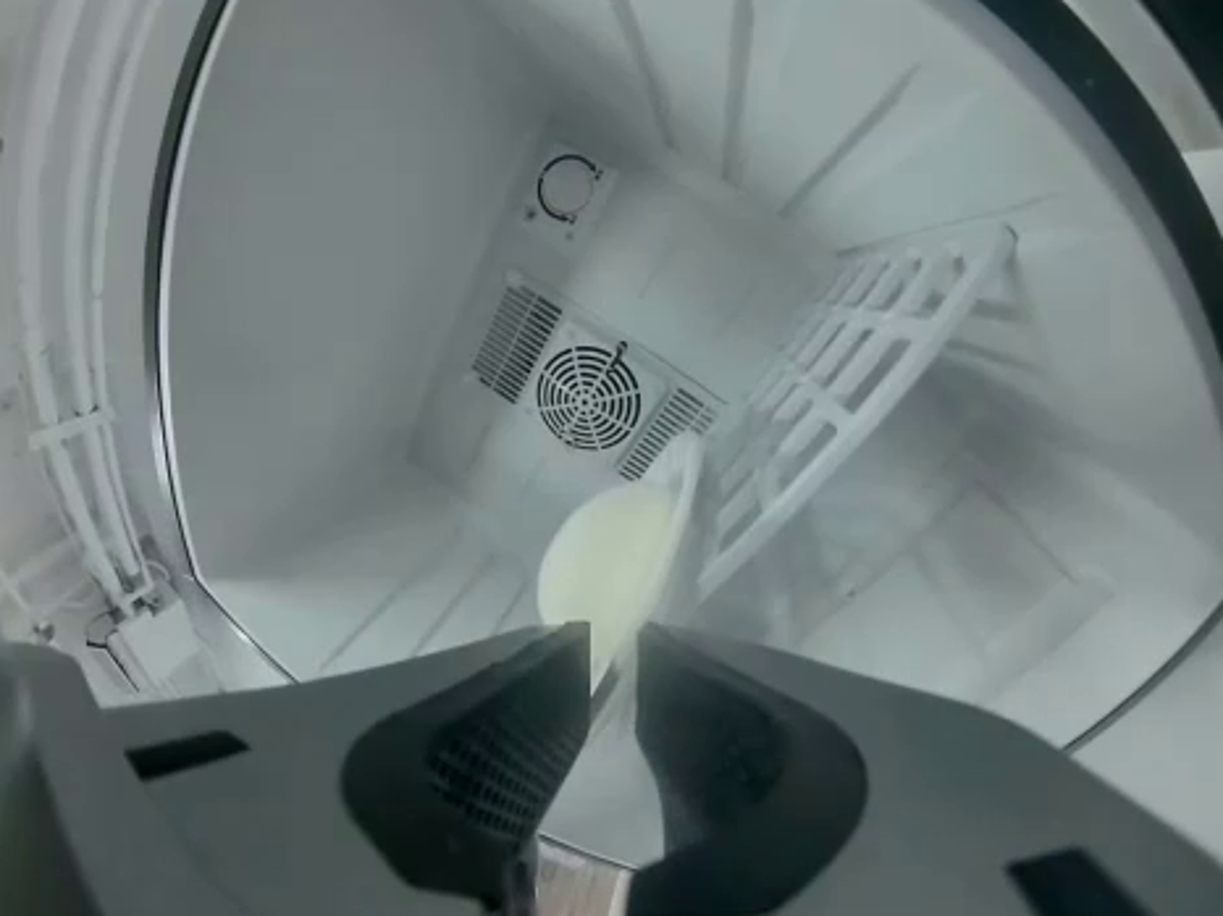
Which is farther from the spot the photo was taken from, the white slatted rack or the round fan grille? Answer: the round fan grille
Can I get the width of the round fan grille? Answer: approximately 78 millimeters
